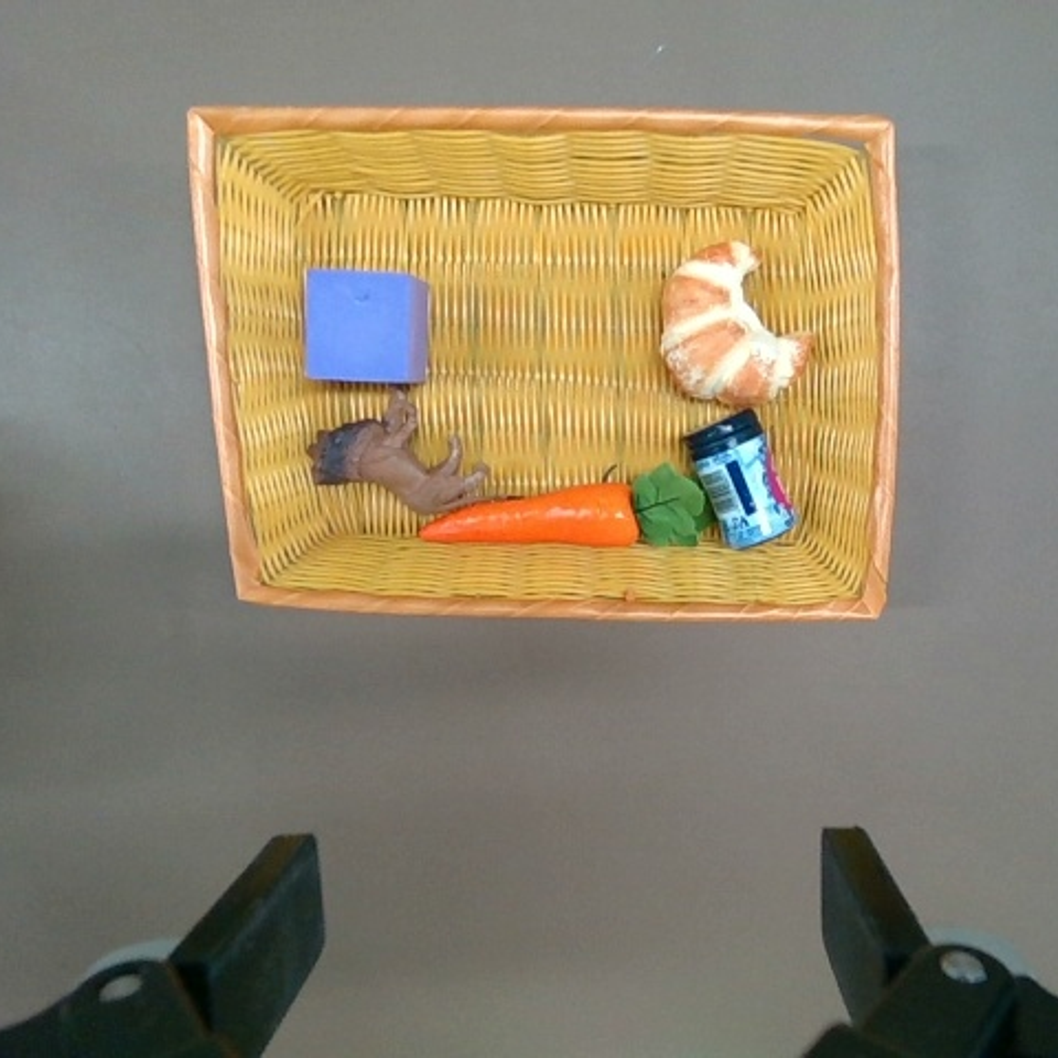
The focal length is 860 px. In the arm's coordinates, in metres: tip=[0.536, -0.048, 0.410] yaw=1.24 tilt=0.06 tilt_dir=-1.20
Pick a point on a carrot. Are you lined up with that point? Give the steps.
Carrot: at (594, 516)
Going straight down, the gripper lands at: (633, 538)
Offset right in the picture ≈ -0.024 m
Offset up in the picture ≈ 0.013 m
Picture right, in the arm's axes = (cos(yaw), sin(yaw)) = (cos(1.24), sin(1.24)) = (0.325, 0.946)
Picture up, in the arm's axes = (-sin(yaw), cos(yaw)) = (-0.946, 0.325)
Move = offset right × picture right + offset up × picture up = -0.024 × (0.325, 0.946) + 0.013 × (-0.946, 0.325) = (-0.020, -0.018) m
Goal = tip + move = (0.536, -0.048) + (-0.020, -0.018) = (0.516, -0.066) m
Length of the move = √((-0.020)² + (-0.018)²) = 0.027 m
Lined up (within 0.02 m)? 0.027 ≥ 0.02, so no
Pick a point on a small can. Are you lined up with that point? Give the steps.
Small can: at (730, 452)
Going straight down, the gripper lands at: (633, 538)
Offset right in the picture ≈ 0.059 m
Offset up in the picture ≈ 0.052 m
Picture right, in the arm's axes = (cos(yaw), sin(yaw)) = (cos(1.24), sin(1.24)) = (0.325, 0.946)
Picture up, in the arm's axes = (-sin(yaw), cos(yaw)) = (-0.946, 0.325)
Move = offset right × picture right + offset up × picture up = 0.059 × (0.325, 0.946) + 0.052 × (-0.946, 0.325) = (-0.030, 0.073) m
Goal = tip + move = (0.536, -0.048) + (-0.030, 0.073) = (0.506, 0.025) m
Length of the move = √((-0.030)² + 0.073²) = 0.079 m
Lined up (within 0.02 m)? 0.079 ≥ 0.02, so no
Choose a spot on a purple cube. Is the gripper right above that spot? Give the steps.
Purple cube: at (369, 318)
Going straight down, the gripper lands at: (633, 538)
Offset right in the picture ≈ -0.148 m
Offset up in the picture ≈ 0.132 m
Picture right, in the arm's axes = (cos(yaw), sin(yaw)) = (cos(1.24), sin(1.24)) = (0.325, 0.946)
Picture up, in the arm's axes = (-sin(yaw), cos(yaw)) = (-0.946, 0.325)
Move = offset right × picture right + offset up × picture up = -0.148 × (0.325, 0.946) + 0.132 × (-0.946, 0.325) = (-0.173, -0.097) m
Goal = tip + move = (0.536, -0.048) + (-0.173, -0.097) = (0.363, -0.145) m
Length of the move = √((-0.173)² + (-0.097)²) = 0.198 m
Lined up (within 0.02 m)? 0.198 ≥ 0.02, so no
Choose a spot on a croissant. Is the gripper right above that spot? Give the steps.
Croissant: at (726, 358)
Going straight down, the gripper lands at: (633, 538)
Offset right in the picture ≈ 0.056 m
Offset up in the picture ≈ 0.108 m
Picture right, in the arm's axes = (cos(yaw), sin(yaw)) = (cos(1.24), sin(1.24)) = (0.325, 0.946)
Picture up, in the arm's axes = (-sin(yaw), cos(yaw)) = (-0.946, 0.325)
Move = offset right × picture right + offset up × picture up = 0.056 × (0.325, 0.946) + 0.108 × (-0.946, 0.325) = (-0.084, 0.088) m
Goal = tip + move = (0.536, -0.048) + (-0.084, 0.088) = (0.452, 0.040) m
Length of the move = √((-0.084)² + 0.088²) = 0.122 m
Lined up (within 0.02 m)? 0.122 ≥ 0.02, so no
